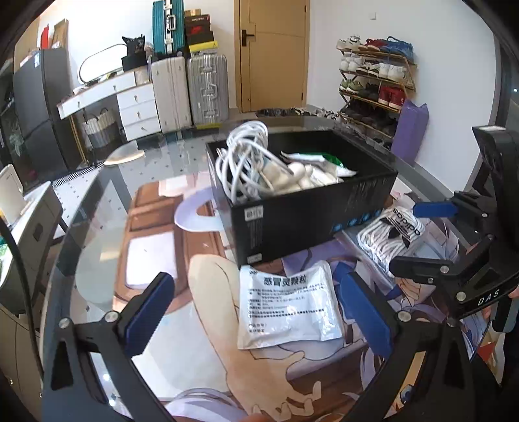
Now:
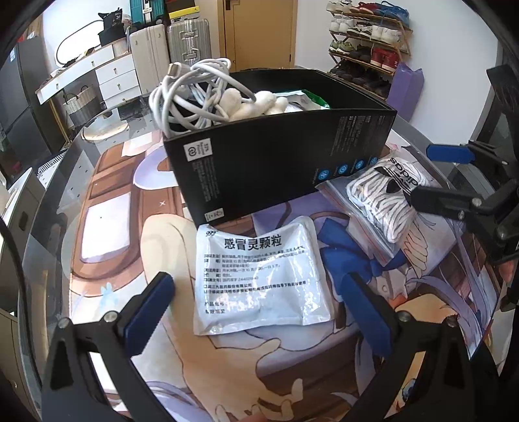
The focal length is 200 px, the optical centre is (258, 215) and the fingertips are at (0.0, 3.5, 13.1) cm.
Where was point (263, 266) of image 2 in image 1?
[292, 298]
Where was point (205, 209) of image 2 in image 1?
[247, 254]
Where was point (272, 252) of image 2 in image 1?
[299, 288]
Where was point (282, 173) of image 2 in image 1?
[308, 228]
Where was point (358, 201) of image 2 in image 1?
[366, 246]
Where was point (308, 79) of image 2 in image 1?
[327, 141]
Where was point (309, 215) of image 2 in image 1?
[326, 259]
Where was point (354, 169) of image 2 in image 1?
[361, 221]
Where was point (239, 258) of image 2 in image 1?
[274, 292]
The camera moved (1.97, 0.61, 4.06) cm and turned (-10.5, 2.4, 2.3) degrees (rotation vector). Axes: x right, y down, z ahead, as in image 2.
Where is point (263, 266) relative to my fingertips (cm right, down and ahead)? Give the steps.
Match in image 1: (292, 298)
Lens distortion: too large to triangulate
Estimated depth ≈ 11.5 cm
Right of the camera = (x - centre x) × depth / focal length = (263 - 258) × 11.5 / 200 = 0.3 cm
Down from the camera = (y - centre y) × depth / focal length = (266 - 215) × 11.5 / 200 = 2.9 cm
Offset = (right, down, depth) - fingertips = (0.3, 2.9, 11.5) - (0.0, 3.5, 13.1) = (0.3, -0.6, -1.6) cm
Between the fingers? yes
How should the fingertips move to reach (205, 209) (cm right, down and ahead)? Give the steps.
Match in image 1: (247, 254)
Lens distortion: small
Without the rotation = (247, 254) rotated by (10.5, -2.4, -2.3) degrees = (240, 217)
Parallax in x = 240 - 205 = 35 px
Pixels from centre = 240 - 258 = -18 px
Depth = (focal length × move right - pixels from centre × move ahead) / parallax = (200 × 1.97 - (-18) × 4.06) / 35 = (394 - (-73.08)) / 35 = 467.08 / 35 = 13.3 cm
Right of the camera = (x - centre x) × depth / focal length = (205 - 258) × 13.3 / 200 = -3.5 cm
Down from the camera = (y - centre y) × depth / focal length = (209 - 215) × 13.3 / 200 = -0.4 cm
Offset = (right, down, depth) - fingertips = (-3.5, -0.4, 13.3) - (0.0, 3.5, 13.1) = (-3.5, -3.9, 0.2) cm
Between the fingers? no
